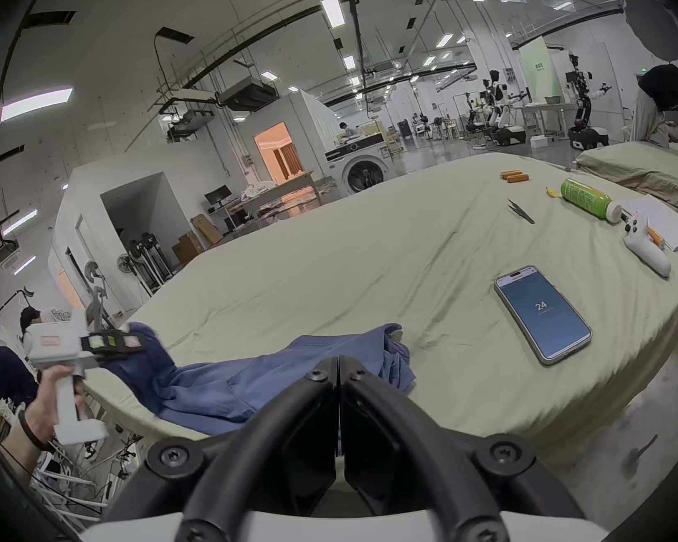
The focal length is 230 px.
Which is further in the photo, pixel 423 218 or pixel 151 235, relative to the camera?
pixel 151 235

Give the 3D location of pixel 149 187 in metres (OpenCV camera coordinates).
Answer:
(-5.003, -2.112, 4.592)

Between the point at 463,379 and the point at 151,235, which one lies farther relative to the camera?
the point at 151,235

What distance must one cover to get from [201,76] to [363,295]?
5.784 meters

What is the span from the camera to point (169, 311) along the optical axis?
0.751m

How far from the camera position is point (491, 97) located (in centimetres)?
355.8

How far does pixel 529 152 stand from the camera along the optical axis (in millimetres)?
2654

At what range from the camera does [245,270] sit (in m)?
0.788

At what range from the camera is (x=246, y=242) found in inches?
46.17

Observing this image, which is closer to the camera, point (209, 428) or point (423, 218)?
point (209, 428)

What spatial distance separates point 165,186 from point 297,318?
6.331 m

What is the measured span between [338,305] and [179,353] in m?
0.417

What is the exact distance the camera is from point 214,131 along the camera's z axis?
5.649m

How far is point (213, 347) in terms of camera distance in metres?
0.448

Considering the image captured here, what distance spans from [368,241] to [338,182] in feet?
5.834

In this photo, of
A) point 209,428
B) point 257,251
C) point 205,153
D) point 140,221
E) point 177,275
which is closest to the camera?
point 209,428

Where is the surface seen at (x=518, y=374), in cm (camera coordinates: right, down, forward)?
(18.2, 10.9, 18.0)

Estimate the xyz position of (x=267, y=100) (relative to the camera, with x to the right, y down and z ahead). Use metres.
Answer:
(-2.143, -5.009, 5.526)

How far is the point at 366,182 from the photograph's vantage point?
86.72 inches

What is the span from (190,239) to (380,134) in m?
5.126

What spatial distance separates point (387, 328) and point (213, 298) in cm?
61.7

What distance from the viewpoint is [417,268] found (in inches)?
16.27

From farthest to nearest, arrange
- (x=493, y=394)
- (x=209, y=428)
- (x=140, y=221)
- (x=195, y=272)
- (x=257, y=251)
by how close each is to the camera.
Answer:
(x=140, y=221) > (x=195, y=272) > (x=257, y=251) > (x=209, y=428) > (x=493, y=394)
